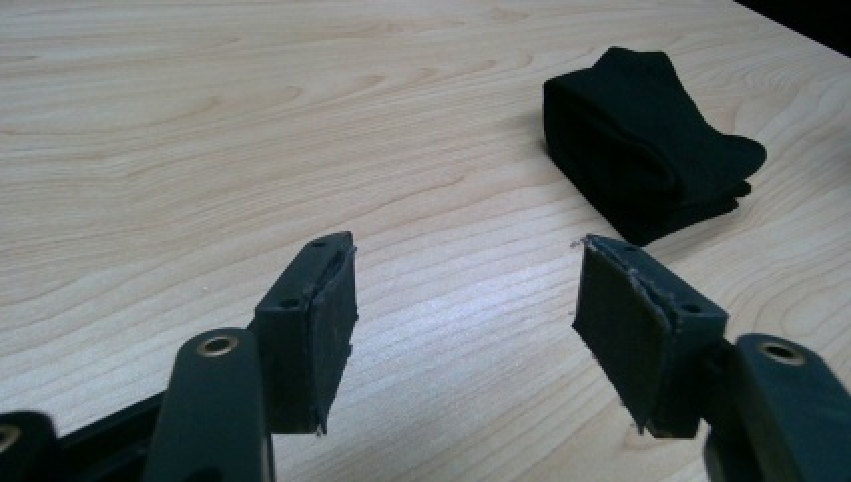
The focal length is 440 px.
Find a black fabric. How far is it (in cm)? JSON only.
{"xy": [655, 165], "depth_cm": 18.1}
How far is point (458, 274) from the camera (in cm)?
17.3
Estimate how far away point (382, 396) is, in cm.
13.7
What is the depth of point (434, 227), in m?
0.187
